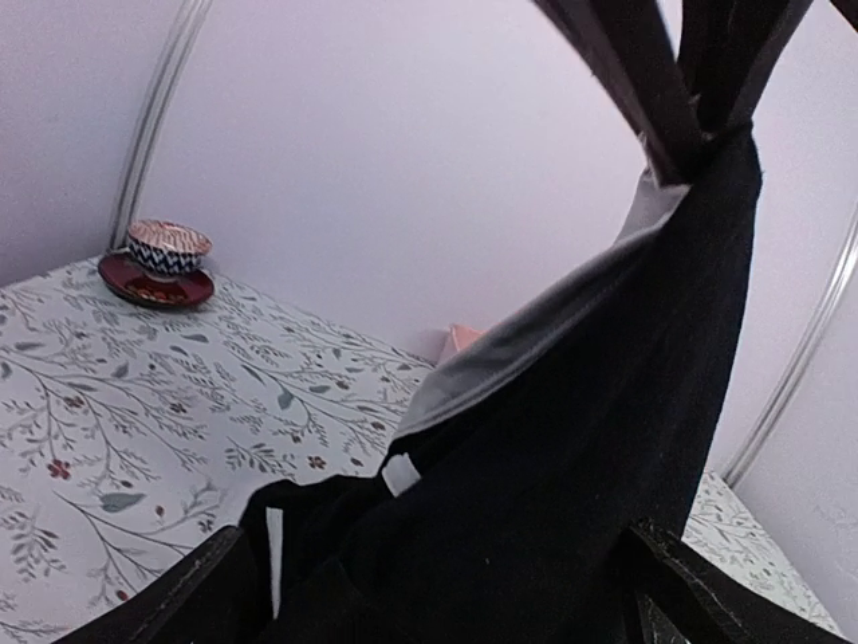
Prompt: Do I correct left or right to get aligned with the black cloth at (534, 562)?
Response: Confirmed: right.

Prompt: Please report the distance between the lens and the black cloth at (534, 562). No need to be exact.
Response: It's about 0.08 meters away.

